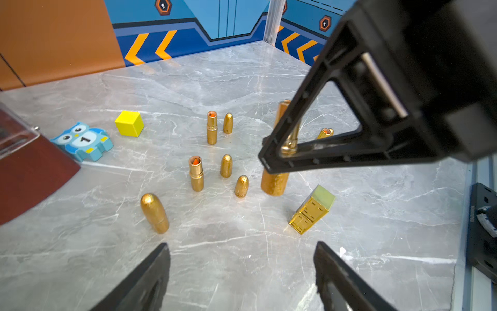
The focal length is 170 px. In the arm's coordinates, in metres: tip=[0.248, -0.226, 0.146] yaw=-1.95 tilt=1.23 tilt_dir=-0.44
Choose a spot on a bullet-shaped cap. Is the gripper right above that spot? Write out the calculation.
Bullet-shaped cap: at (242, 184)
Going straight down, the gripper lands at: (224, 289)
Gap right in the picture ≈ 0.014 m
Gap up in the picture ≈ 0.108 m
Picture right, in the arm's axes = (cos(yaw), sin(yaw)) = (cos(-1.95), sin(-1.95)) = (-0.370, -0.929)
Picture up, in the arm's axes = (-sin(yaw), cos(yaw)) = (0.929, -0.370)
Move = gap right × picture right + gap up × picture up = 0.014 × (-0.370, -0.929) + 0.108 × (0.929, -0.370) = (0.095, -0.053) m
New position = tip + move = (0.248, -0.226) + (0.095, -0.053) = (0.343, -0.279) m
Length of the move = √(0.095² + (-0.053)²) = 0.109 m
Lined up (within 0.02 m)? 0.109 ≥ 0.02, so no
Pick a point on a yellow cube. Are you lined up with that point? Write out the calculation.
Yellow cube: at (130, 125)
Going straight down, the gripper lands at: (224, 289)
Gap right in the picture ≈ -0.173 m
Gap up in the picture ≈ 0.199 m
Picture right, in the arm's axes = (cos(yaw), sin(yaw)) = (cos(-1.95), sin(-1.95)) = (-0.370, -0.929)
Picture up, in the arm's axes = (-sin(yaw), cos(yaw)) = (0.929, -0.370)
Move = gap right × picture right + gap up × picture up = -0.173 × (-0.370, -0.929) + 0.199 × (0.929, -0.370) = (0.249, 0.087) m
New position = tip + move = (0.248, -0.226) + (0.249, 0.087) = (0.497, -0.139) m
Length of the move = √(0.249² + 0.087²) = 0.264 m
Lined up (within 0.02 m)? 0.264 ≥ 0.02, so no
